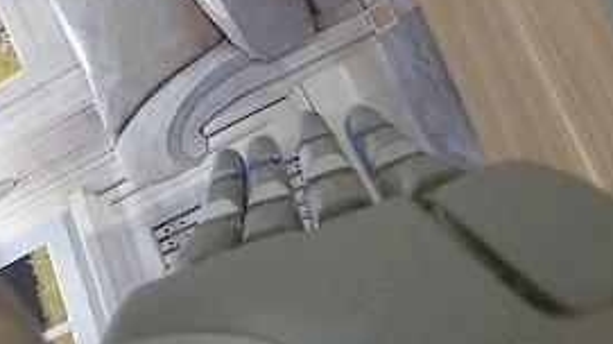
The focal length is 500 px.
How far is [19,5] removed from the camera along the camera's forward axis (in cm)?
53.6

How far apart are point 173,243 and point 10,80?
27.7 centimetres

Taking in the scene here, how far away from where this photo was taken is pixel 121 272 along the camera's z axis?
1.756ft

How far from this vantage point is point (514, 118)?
0.465 meters

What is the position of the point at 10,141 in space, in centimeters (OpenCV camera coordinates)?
(-36.3, -3.1, 55.6)

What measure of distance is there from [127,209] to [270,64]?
0.218m

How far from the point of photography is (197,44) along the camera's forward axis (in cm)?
55.5

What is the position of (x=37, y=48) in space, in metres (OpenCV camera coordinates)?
(-0.326, -0.135, 0.546)

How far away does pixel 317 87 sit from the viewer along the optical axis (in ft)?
1.824

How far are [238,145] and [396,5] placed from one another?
0.221 metres

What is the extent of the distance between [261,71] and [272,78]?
0.014 metres

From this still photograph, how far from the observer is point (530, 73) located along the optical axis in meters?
0.406

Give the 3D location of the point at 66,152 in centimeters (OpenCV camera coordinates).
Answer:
(-28.3, -1.8, 55.1)

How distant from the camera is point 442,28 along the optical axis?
1.737 feet

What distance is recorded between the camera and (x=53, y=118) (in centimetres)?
55.7

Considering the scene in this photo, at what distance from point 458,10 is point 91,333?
469mm

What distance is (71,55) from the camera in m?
0.553

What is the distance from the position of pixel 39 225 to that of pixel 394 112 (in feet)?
1.359
